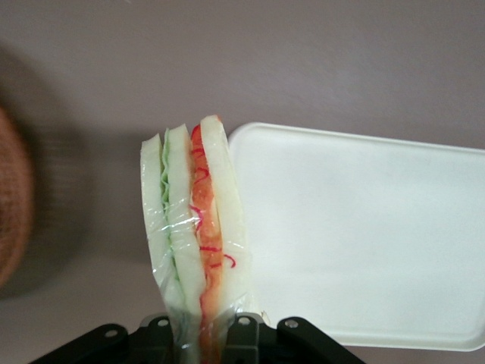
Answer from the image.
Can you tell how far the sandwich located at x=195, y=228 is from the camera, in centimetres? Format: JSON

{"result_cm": 13.1}

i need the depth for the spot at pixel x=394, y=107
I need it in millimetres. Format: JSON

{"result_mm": 316}

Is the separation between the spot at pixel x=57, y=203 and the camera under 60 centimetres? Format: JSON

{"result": true}

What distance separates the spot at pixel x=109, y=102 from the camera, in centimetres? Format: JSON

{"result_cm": 29.8}

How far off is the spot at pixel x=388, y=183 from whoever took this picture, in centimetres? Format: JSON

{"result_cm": 33.7}

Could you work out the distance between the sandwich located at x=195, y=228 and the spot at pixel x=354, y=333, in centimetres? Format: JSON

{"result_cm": 34.9}

